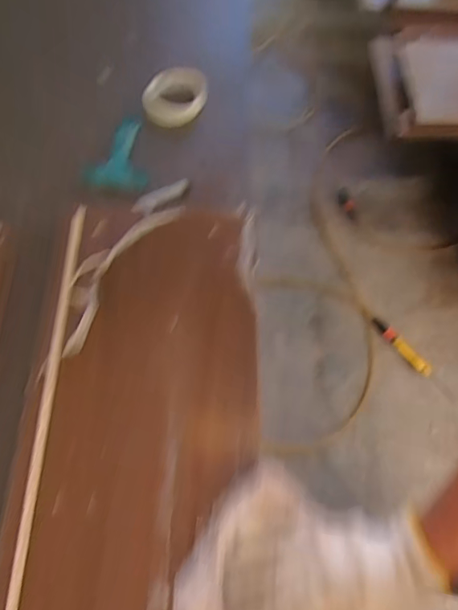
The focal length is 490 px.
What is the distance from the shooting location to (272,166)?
165.3 cm

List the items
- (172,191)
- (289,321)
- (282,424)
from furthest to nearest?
(289,321) > (282,424) > (172,191)

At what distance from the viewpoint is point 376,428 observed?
1.221m

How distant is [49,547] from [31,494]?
0.172ft

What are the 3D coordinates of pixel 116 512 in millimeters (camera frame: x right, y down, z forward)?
(-115, 211, 485)

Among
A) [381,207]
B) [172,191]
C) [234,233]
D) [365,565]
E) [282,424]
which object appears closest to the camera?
[365,565]

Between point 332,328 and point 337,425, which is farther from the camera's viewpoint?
point 332,328

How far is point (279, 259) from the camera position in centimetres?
139.4

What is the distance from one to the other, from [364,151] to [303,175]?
0.689 ft

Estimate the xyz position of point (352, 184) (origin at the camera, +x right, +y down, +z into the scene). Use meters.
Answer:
(0.391, -0.382, 1.564)

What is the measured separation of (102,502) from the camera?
482 mm

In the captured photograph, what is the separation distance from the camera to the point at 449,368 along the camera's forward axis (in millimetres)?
1299

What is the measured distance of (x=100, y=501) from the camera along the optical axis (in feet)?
1.581

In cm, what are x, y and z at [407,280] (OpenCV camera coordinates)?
(51.0, -6.8, 139.9)

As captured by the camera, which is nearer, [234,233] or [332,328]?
[234,233]

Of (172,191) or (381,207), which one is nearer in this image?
(172,191)

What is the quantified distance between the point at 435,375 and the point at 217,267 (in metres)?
0.918

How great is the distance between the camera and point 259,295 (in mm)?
1346

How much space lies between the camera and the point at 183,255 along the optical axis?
59.5 cm

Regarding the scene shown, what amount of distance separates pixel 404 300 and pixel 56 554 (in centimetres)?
117.0

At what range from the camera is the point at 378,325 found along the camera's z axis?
1364mm

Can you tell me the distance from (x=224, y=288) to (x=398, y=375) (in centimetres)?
84.7

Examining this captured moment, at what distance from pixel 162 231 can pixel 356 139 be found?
1216 millimetres
